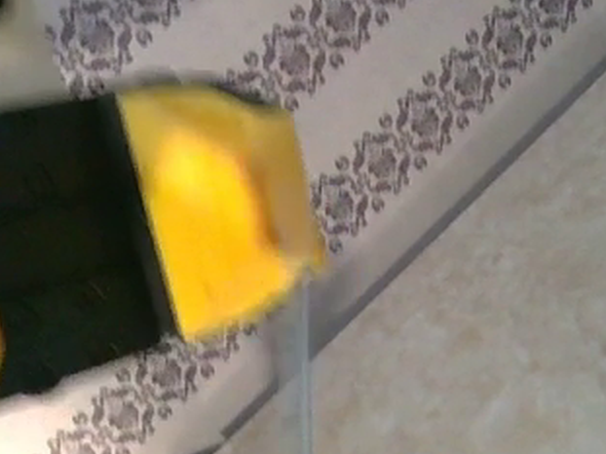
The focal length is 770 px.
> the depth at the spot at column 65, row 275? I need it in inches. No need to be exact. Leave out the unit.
7
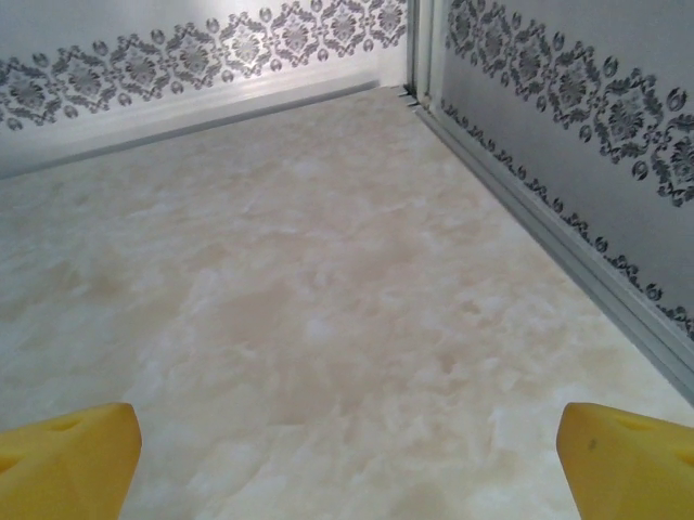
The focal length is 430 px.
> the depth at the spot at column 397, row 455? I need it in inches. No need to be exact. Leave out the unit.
9
